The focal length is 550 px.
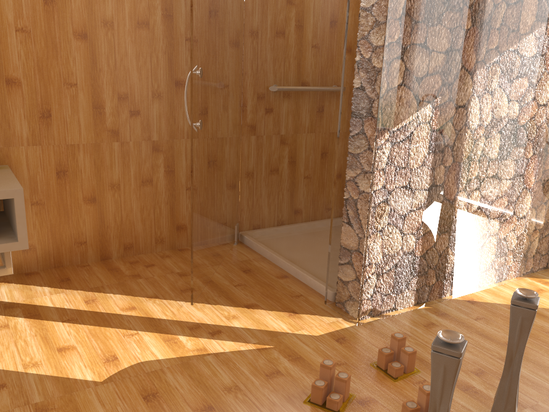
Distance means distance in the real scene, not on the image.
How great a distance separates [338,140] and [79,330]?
137 centimetres

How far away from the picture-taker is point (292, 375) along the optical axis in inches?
80.2

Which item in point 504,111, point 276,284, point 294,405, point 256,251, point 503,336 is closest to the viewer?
point 294,405

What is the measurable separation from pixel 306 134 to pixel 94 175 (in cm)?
136

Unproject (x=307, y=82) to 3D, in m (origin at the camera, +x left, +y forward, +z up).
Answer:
(-0.21, 3.45, 0.77)

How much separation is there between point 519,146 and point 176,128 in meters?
1.82

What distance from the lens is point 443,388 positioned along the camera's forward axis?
1.42 metres

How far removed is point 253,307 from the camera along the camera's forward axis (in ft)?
8.42

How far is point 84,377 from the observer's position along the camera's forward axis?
1978mm

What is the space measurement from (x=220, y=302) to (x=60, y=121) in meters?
1.21

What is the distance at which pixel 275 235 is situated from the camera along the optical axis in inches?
139

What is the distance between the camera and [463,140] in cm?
248

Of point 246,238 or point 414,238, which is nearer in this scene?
point 414,238

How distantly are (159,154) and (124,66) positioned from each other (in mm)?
503

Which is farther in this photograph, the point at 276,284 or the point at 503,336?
the point at 276,284

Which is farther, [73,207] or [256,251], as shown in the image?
[256,251]

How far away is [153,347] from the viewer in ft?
7.20

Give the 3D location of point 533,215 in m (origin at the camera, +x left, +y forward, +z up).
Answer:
(-1.41, 2.94, -0.05)

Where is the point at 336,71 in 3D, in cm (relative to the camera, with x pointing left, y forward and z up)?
(-40, 354, 87)

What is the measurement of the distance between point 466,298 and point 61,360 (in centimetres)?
192

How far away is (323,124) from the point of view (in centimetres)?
360

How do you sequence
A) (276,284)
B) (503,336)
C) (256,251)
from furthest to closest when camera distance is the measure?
(256,251), (276,284), (503,336)

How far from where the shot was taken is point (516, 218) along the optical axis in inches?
113
